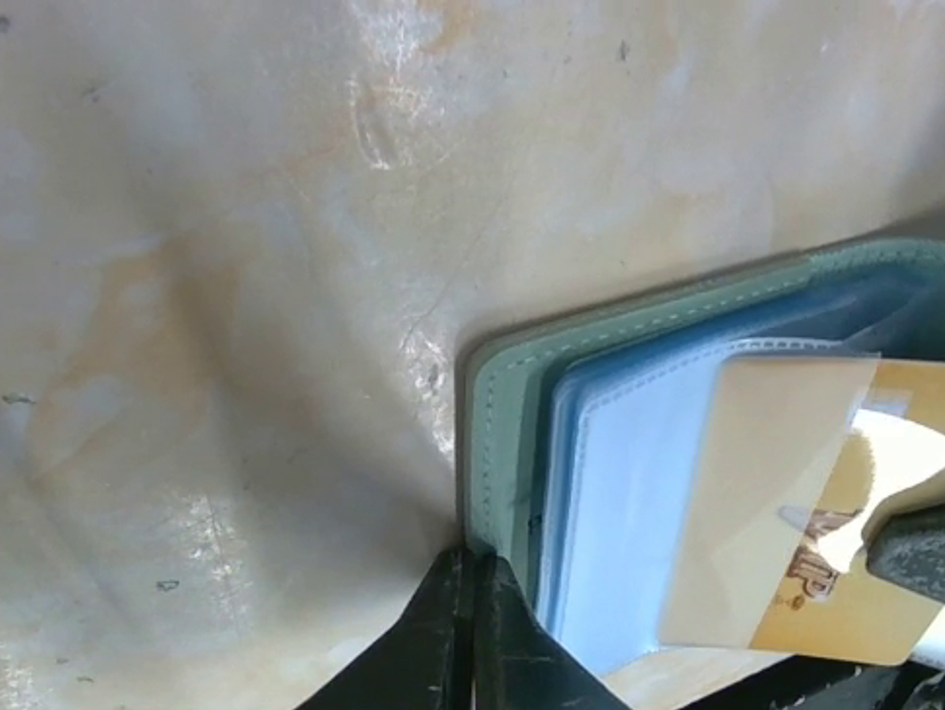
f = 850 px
Looking at the gripper, is the pale blue pages at (616, 508) off to its left or its right?
Answer: Right
Should the hand be moved left or right to match up with the yellow card at (799, 500)?
Answer: Right
How much more forward travel do the fingers need to be level with the pale blue pages at (616, 508) (inches)?
Answer: 0.3 inches
Robot, how far forward along the gripper's axis is the yellow card at (799, 500) from your fingertips (inches)?
Answer: 0.6 inches
